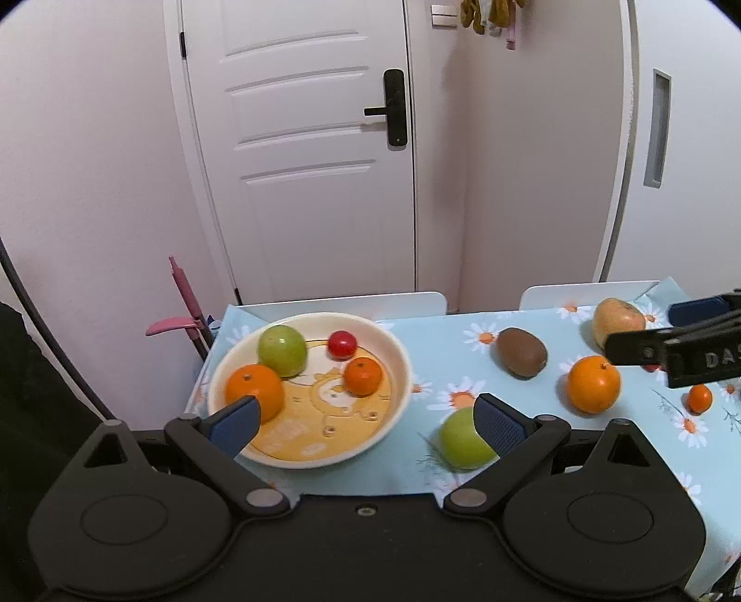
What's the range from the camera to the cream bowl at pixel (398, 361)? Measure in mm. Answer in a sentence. In camera coordinates, the cream bowl at pixel (398, 361) has a depth of 339 mm.
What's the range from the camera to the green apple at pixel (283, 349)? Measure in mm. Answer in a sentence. In camera coordinates, the green apple at pixel (283, 349) has a depth of 335 mm.
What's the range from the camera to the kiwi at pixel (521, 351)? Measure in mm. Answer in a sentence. In camera coordinates, the kiwi at pixel (521, 351) has a depth of 332 mm.
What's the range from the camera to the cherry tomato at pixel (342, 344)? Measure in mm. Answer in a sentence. In camera coordinates, the cherry tomato at pixel (342, 344) has a depth of 365 mm.
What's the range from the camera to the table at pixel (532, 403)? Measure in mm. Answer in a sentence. In camera coordinates, the table at pixel (532, 403) has a depth of 313 mm.
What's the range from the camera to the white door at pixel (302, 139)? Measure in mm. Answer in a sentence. In camera coordinates, the white door at pixel (302, 139) has a depth of 1054 mm.
